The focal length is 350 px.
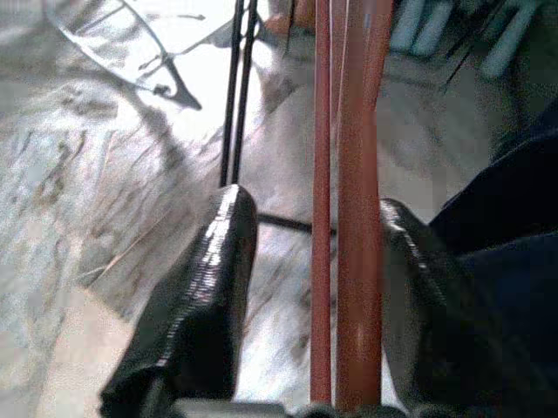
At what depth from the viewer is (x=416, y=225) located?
82mm

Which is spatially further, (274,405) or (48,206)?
(48,206)

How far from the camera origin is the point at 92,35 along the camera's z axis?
1118 millimetres

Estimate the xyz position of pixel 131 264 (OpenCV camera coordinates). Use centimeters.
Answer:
(-32.6, 12.7, 77.8)

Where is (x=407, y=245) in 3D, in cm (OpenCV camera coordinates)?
(2.8, 0.8, 7.7)

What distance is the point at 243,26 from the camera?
0.601 m

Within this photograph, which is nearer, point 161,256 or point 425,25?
point 161,256

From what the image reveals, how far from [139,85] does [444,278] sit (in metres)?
1.102

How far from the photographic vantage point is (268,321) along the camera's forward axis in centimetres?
74.2

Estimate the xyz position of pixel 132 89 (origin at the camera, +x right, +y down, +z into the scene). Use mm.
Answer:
(-425, -340, 1024)

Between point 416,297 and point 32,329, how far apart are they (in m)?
0.841

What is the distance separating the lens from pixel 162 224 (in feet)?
2.723

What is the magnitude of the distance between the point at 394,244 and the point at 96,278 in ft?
2.649

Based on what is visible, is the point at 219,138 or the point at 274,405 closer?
the point at 274,405

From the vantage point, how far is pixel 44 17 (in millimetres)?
1139

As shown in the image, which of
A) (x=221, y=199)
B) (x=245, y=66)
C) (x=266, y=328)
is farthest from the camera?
(x=266, y=328)

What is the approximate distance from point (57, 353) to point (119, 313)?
0.125 meters

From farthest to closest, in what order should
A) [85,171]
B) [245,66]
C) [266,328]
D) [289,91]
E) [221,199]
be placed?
[289,91]
[85,171]
[266,328]
[245,66]
[221,199]

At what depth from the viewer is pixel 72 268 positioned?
0.761 meters

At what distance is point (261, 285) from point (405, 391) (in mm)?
721

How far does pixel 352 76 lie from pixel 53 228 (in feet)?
2.938

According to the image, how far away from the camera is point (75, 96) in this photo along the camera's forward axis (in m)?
0.991

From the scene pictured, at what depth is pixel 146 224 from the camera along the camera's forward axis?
32.53 inches
